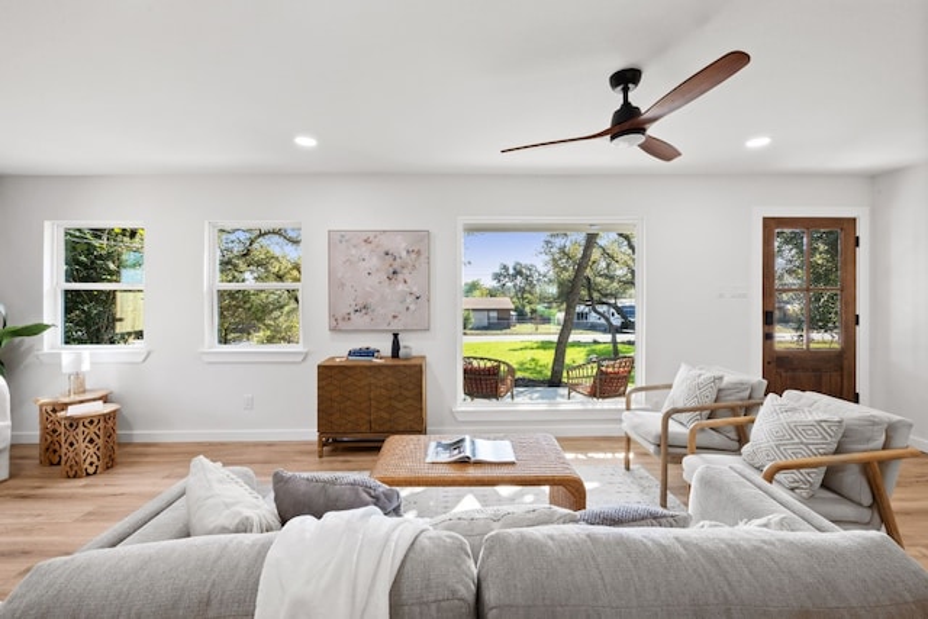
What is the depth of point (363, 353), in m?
3.811
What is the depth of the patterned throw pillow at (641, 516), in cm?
106.4
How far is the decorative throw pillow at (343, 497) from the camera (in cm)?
116.3
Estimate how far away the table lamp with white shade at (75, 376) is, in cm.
358.6
